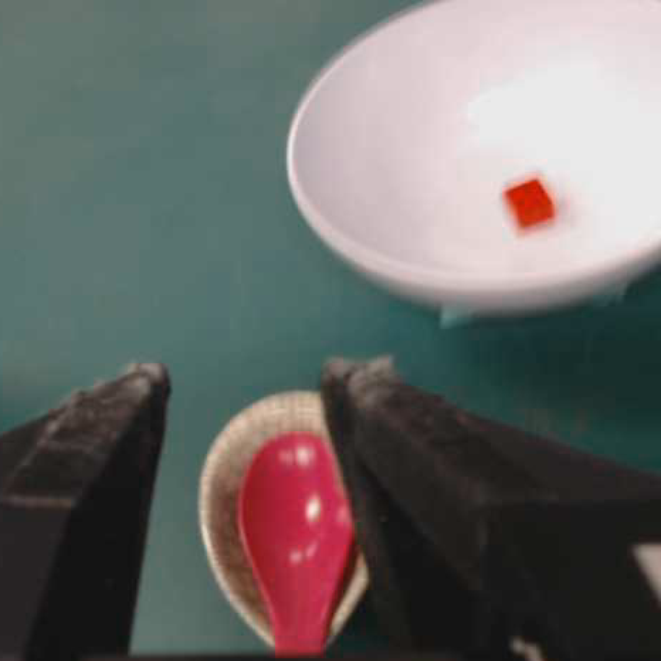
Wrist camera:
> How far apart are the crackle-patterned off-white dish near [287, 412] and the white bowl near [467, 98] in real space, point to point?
159 millimetres.
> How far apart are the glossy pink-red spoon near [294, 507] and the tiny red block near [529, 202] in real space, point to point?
151 millimetres.
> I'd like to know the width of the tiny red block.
14 millimetres.
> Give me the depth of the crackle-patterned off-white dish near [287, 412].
317 millimetres.
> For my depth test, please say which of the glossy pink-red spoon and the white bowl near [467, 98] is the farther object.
The white bowl.
